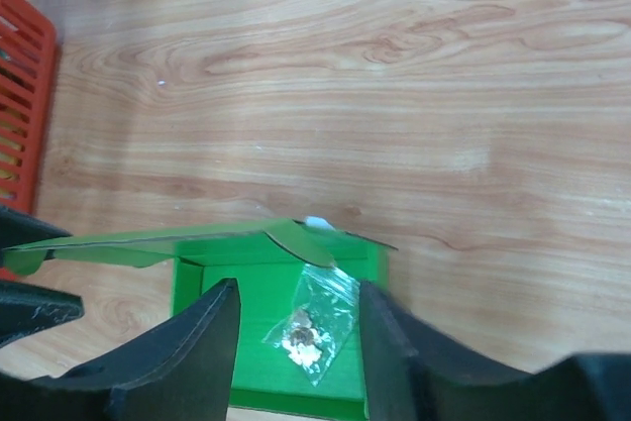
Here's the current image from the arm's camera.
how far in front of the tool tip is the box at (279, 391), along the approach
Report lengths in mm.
8 mm
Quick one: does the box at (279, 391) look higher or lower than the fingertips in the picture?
lower
